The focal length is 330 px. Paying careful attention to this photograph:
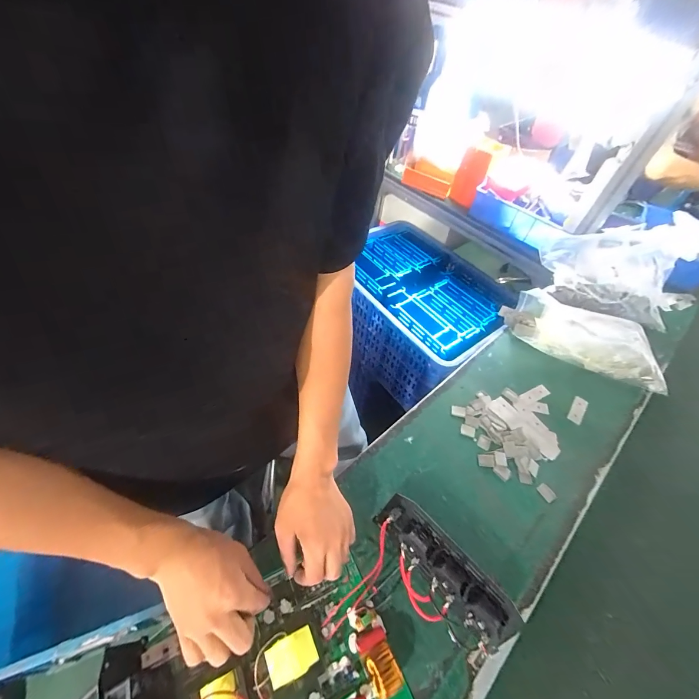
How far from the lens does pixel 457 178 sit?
105.2 cm

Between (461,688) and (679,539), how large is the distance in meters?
1.192

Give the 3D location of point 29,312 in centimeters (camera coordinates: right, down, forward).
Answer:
(-23.6, -2.7, 24.6)

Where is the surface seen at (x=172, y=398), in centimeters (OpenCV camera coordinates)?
(-17.6, 4.8, 33.1)

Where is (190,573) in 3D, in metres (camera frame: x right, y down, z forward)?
(-0.156, 0.220, 0.329)

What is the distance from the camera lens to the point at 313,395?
371 millimetres

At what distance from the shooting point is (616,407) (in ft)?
1.955

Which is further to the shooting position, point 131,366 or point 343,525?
point 343,525

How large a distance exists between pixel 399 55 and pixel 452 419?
49.5 cm

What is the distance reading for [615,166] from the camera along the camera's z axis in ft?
2.408

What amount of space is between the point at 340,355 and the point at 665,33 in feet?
3.003

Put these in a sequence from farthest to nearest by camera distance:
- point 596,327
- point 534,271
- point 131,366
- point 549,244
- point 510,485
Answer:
point 534,271, point 549,244, point 596,327, point 510,485, point 131,366

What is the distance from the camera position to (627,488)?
120.2 cm

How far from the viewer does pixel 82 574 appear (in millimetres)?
1009

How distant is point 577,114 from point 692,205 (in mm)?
599

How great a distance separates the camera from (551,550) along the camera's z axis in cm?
45.1

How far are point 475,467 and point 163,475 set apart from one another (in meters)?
0.433

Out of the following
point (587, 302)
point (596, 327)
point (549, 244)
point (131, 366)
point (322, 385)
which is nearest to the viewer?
point (131, 366)

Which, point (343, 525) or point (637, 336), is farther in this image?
point (637, 336)

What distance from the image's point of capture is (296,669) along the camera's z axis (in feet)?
1.092

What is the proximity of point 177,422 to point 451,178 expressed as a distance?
109.6 cm

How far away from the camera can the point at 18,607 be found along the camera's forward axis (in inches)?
31.22

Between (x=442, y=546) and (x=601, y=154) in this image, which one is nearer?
(x=442, y=546)
